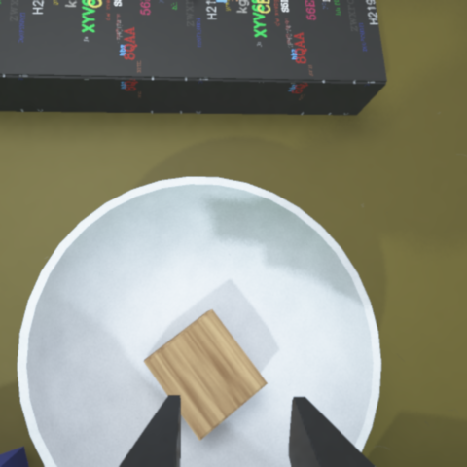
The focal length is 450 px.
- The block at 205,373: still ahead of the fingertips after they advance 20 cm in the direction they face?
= no
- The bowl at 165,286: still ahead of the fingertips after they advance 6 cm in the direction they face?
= yes
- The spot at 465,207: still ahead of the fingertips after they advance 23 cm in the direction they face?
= no
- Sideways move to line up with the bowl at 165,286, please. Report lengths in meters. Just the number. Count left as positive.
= 0.024
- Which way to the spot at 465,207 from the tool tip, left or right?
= right
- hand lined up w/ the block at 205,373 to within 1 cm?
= no
